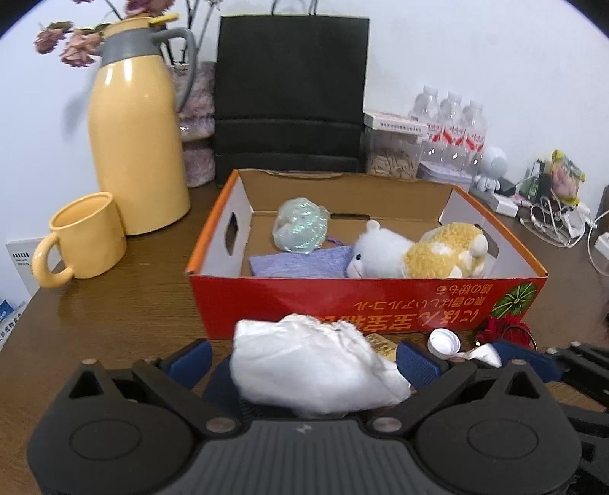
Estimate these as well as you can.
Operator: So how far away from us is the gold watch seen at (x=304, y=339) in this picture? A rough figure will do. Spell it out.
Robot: No gold watch in view
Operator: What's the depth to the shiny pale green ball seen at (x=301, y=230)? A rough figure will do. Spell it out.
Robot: Thirty-one centimetres
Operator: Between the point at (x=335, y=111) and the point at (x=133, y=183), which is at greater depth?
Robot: The point at (x=335, y=111)
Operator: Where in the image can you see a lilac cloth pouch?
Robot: (x=301, y=263)
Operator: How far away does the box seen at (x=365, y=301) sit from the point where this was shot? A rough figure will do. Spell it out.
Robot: Twenty centimetres
